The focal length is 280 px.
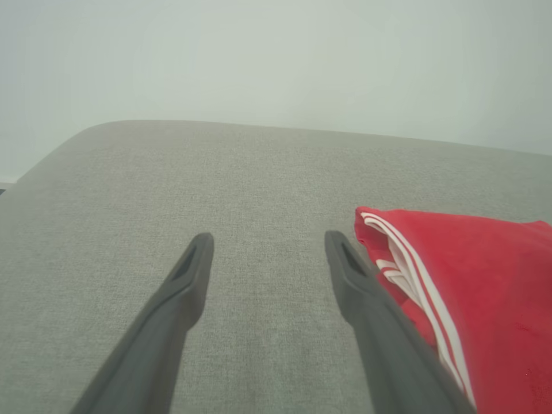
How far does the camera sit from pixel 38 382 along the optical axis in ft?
0.496

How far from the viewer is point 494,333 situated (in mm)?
173

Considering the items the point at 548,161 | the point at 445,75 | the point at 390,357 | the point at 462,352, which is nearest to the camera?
the point at 390,357

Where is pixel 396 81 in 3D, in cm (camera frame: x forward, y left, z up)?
(60.2, -25.5, 26.6)

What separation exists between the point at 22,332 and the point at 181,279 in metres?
0.177

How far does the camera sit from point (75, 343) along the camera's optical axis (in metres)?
0.168

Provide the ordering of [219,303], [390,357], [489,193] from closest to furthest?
[390,357]
[219,303]
[489,193]

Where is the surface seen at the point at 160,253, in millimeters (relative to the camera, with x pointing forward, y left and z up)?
(224, 93, -38)

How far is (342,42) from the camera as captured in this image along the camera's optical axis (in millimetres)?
561

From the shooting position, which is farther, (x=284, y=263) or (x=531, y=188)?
(x=531, y=188)

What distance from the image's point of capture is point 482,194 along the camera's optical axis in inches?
13.19

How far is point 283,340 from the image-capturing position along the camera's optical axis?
0.596ft

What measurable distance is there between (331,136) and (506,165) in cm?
27.0

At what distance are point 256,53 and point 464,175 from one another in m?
0.445

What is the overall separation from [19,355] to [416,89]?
2.392 ft

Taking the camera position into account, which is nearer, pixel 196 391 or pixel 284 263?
pixel 196 391

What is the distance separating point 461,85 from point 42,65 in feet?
2.971

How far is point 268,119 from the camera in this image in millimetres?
658

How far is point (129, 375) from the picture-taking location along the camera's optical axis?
53mm

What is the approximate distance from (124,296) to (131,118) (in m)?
0.593

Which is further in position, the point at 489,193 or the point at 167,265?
the point at 489,193

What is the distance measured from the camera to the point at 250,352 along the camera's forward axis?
174 mm

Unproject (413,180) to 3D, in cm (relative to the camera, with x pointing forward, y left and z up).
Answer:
(34.6, -16.9, 3.3)
